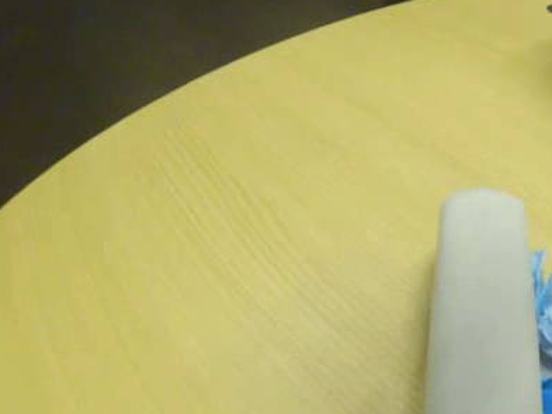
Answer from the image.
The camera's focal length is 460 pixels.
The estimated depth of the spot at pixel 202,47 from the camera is 0.441 meters.
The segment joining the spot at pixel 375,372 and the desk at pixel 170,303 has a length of 0.131 meters.
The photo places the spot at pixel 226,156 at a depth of 0.343 meters.
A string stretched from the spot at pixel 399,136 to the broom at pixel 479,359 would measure 0.222 meters.
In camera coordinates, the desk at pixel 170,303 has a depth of 0.261 meters.
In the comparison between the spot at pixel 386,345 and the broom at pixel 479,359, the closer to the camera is the broom at pixel 479,359.
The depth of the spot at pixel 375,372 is 0.194 meters.
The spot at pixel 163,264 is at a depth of 0.285 meters.
